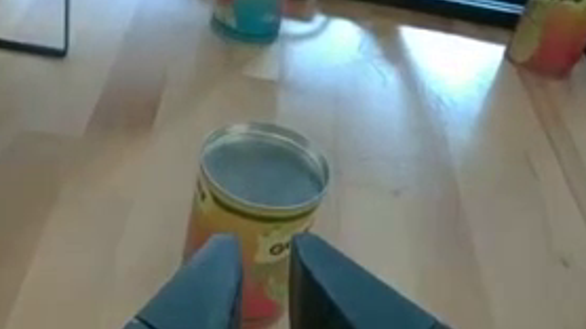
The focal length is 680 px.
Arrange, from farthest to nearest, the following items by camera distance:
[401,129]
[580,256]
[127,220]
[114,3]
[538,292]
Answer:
[114,3], [401,129], [580,256], [538,292], [127,220]

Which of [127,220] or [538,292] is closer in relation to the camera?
[127,220]

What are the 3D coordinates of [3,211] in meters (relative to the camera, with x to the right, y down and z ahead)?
(-0.184, 0.030, 0.413)

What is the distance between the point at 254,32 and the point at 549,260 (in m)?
0.313

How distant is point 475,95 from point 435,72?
44mm

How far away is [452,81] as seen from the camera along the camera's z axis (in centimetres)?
66.2

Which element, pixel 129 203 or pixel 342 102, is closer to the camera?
pixel 129 203

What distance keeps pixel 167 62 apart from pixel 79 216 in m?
0.201

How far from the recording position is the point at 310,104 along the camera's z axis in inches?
22.95

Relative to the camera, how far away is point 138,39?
0.599 metres

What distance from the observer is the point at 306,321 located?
0.301 feet

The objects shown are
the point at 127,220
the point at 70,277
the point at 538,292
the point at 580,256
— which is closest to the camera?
the point at 70,277

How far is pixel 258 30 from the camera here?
0.632 meters

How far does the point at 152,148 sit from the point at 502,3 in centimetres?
47.1

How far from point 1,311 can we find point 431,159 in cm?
34.5

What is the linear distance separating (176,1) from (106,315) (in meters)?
0.384

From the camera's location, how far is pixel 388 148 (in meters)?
0.559

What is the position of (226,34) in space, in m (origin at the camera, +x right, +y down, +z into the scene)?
(-0.064, -0.122, 0.639)

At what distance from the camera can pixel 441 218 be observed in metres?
0.508

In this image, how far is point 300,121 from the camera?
0.560 m

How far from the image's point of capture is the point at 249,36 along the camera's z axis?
63.7 cm

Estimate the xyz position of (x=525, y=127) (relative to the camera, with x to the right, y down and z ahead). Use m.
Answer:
(0.200, -0.033, 0.628)
